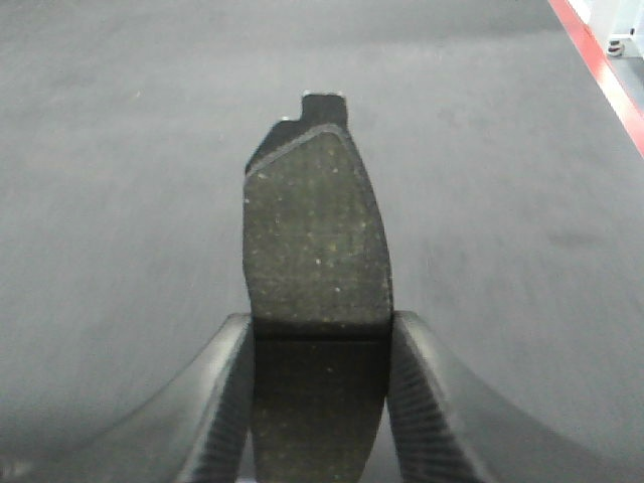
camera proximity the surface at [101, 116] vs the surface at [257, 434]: surface at [257, 434]
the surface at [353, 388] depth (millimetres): 121
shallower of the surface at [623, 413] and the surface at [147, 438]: surface at [147, 438]
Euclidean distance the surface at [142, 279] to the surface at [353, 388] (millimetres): 373
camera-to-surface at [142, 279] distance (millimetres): 453
